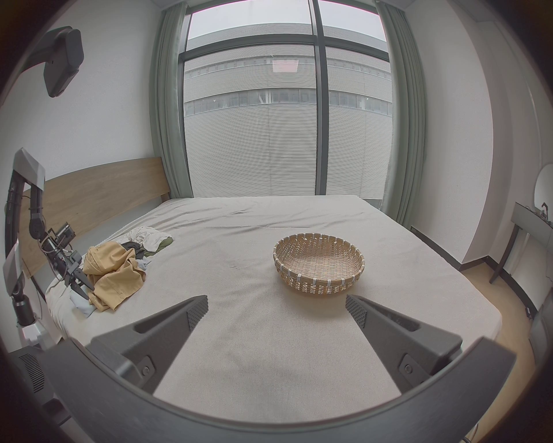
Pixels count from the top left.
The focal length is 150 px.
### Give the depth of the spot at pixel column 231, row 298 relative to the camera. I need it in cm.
37.9

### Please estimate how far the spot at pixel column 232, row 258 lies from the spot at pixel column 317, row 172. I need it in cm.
118.1

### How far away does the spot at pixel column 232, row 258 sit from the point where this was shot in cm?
54.6

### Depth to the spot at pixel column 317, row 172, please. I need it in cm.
138.0

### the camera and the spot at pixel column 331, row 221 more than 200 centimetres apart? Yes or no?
no

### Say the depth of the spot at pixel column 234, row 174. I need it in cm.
143.9

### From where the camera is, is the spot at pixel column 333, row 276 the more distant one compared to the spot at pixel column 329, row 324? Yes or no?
yes

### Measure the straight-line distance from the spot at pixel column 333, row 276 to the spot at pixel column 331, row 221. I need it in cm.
43.3

